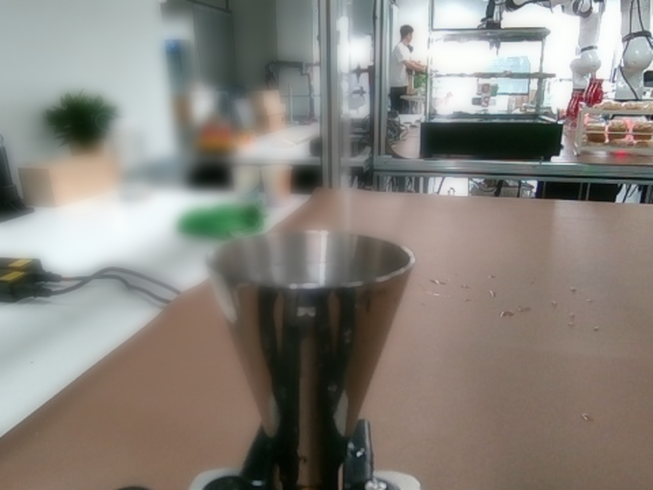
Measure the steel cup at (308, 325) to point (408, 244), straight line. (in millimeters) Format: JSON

{"value_mm": 826}

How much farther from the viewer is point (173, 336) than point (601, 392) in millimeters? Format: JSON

{"value_mm": 123}

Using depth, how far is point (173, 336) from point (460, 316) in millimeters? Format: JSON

{"value_mm": 338}

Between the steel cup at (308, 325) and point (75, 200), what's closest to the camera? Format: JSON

{"value": "steel cup at (308, 325)"}

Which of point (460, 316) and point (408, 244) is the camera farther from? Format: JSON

{"value": "point (408, 244)"}

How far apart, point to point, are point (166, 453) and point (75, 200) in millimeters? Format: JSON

{"value_mm": 1076}

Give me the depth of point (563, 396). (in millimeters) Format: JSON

{"value_mm": 468}

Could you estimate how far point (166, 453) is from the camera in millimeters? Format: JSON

{"value_mm": 409}

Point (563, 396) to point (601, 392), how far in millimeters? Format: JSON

{"value_mm": 39}

